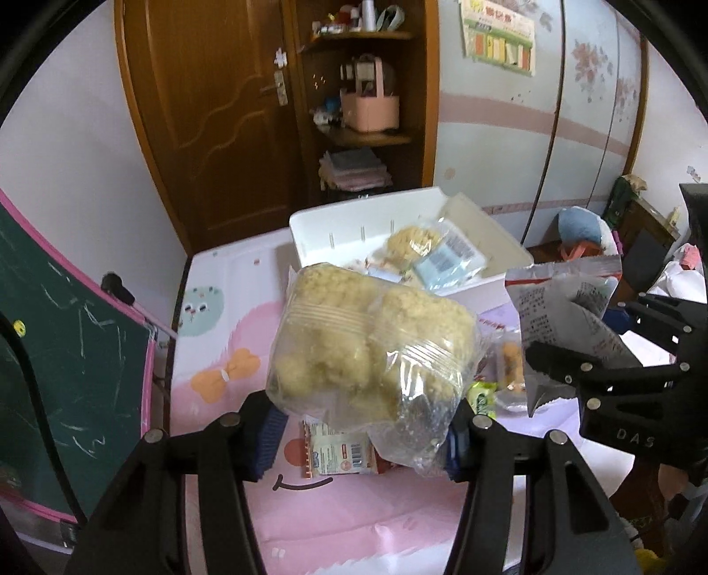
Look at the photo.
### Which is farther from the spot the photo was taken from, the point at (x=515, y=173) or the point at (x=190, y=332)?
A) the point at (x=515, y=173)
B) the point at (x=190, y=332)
A

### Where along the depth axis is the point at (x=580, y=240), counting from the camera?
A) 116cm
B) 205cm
A

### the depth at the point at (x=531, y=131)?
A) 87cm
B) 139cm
A

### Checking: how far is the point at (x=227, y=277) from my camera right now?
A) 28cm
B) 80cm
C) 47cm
C

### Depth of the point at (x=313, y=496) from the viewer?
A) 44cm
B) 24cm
B

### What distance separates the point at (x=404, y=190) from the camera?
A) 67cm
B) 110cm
B

